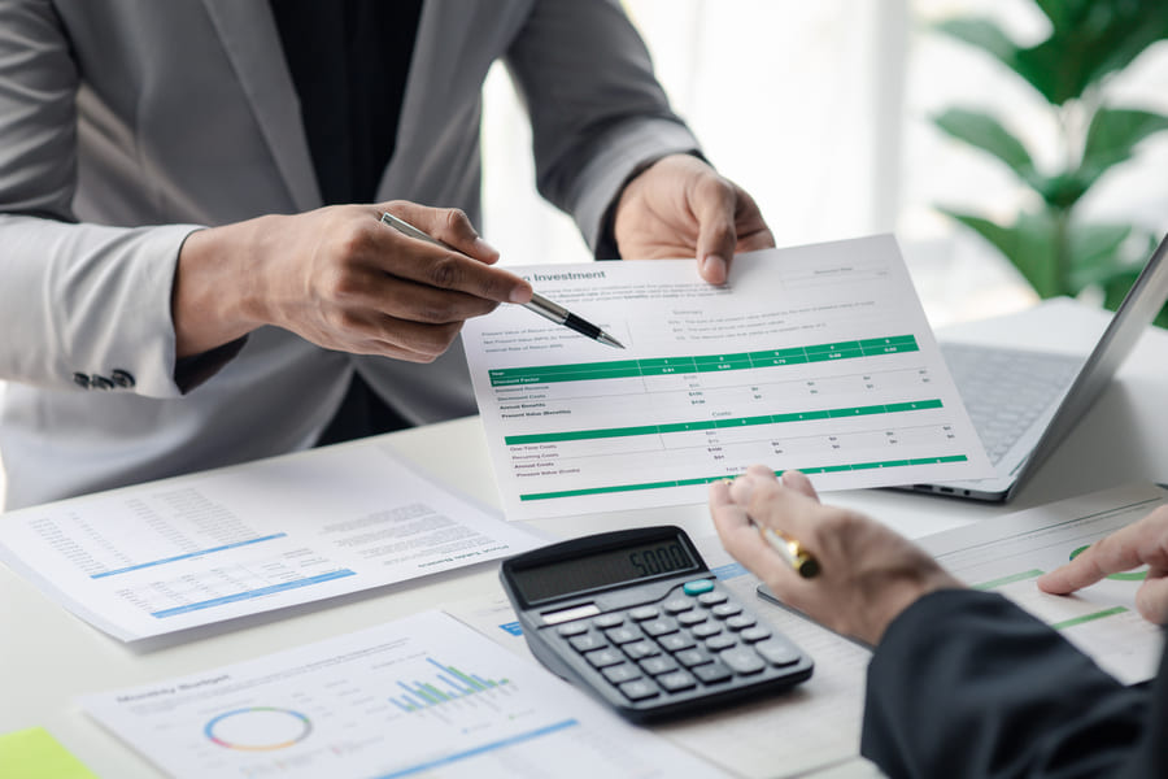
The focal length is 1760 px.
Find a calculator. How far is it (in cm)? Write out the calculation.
Pixel: (645, 625)
Endpoints: (500, 570), (803, 679)
Apparent span = √((803 − 500)² + (679 − 570)²) = 322 px
Actual span ≈ 15.5 cm
Depth = focal length × actual span ÷ apparent span = 1760 × 15.5 ÷ 322 = 84.7 cm
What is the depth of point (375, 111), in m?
1.326
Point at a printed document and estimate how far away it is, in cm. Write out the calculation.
Pixel: (719, 379)
Endpoints: (478, 395), (945, 368)
Apparent span = √((945 − 478)² + (395 − 368)²) = 468 px
Actual span ≈ 26.8 cm
Depth = focal length × actual span ÷ apparent span = 1760 × 26.8 ÷ 468 = 100.8 cm
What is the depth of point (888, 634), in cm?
77.1
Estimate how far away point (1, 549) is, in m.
0.986
